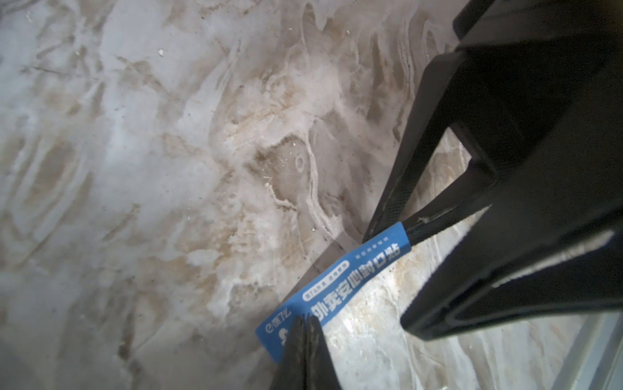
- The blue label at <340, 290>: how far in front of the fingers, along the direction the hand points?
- approx. 0.009 m
